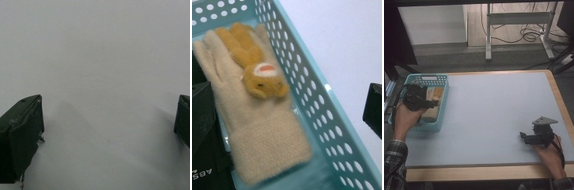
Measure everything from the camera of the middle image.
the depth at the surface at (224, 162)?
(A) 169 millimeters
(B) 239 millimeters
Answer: (A) 169 millimeters
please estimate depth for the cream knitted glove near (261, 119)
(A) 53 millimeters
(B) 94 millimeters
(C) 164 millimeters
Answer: (C) 164 millimeters
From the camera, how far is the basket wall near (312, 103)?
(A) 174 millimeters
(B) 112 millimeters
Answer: (A) 174 millimeters
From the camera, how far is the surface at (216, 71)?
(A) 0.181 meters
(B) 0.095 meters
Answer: (A) 0.181 meters
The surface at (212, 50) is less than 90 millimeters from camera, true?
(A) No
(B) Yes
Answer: (A) No
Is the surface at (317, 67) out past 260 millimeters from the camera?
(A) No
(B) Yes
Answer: (A) No
